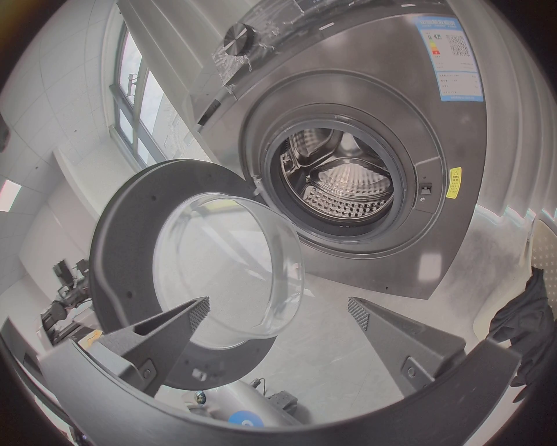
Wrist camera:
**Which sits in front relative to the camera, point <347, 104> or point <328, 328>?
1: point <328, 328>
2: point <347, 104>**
2: point <347, 104>

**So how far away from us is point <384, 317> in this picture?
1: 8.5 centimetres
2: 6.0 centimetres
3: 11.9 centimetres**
2: 6.0 centimetres

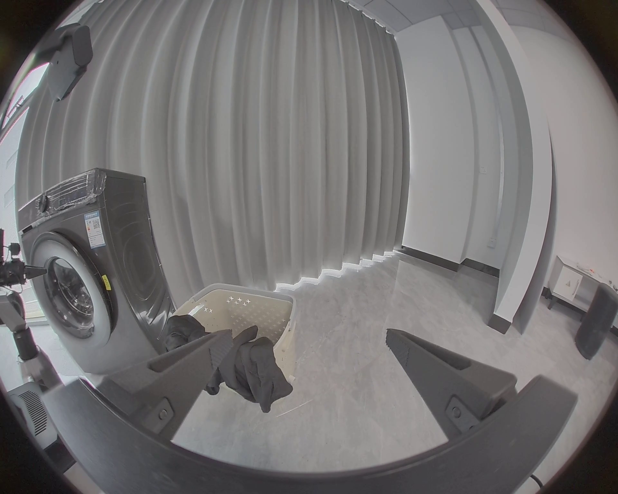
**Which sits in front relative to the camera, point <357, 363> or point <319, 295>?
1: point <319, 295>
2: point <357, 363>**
2: point <357, 363>

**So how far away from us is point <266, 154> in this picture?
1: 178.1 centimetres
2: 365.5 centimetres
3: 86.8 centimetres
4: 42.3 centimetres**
3: 86.8 centimetres

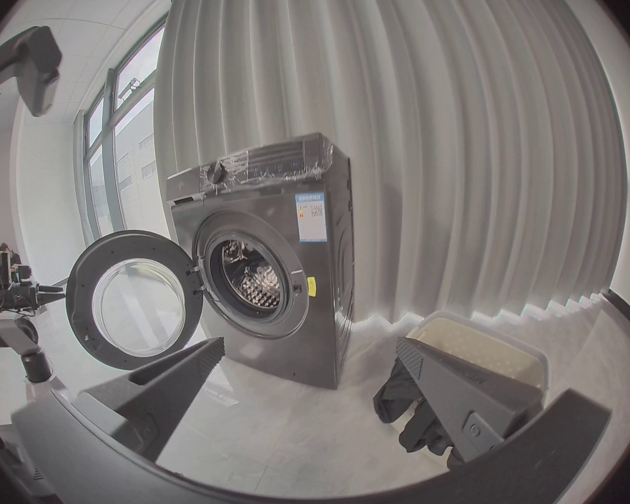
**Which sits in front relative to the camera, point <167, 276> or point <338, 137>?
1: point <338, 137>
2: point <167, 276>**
2: point <167, 276>

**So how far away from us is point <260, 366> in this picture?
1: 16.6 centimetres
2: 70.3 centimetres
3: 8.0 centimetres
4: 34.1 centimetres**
2: 70.3 centimetres

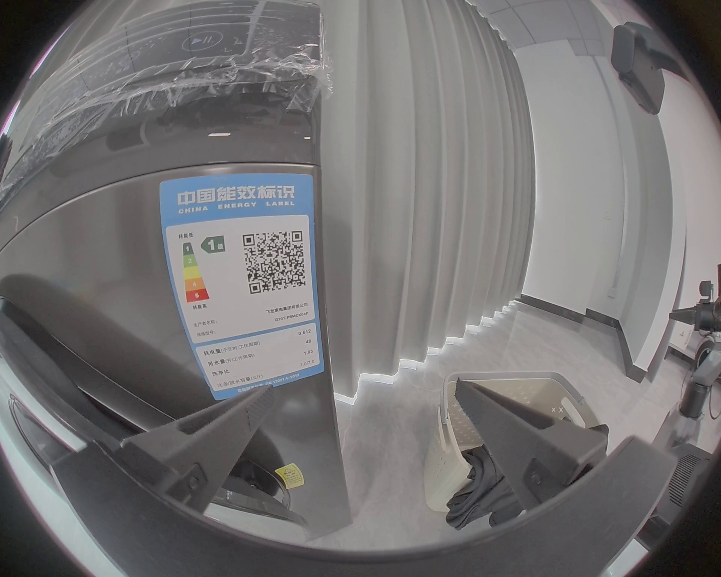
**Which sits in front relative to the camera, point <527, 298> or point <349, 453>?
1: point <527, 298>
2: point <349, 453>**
2: point <349, 453>

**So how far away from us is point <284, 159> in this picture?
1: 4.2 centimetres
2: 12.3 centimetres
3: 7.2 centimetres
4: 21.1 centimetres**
3: 7.2 centimetres

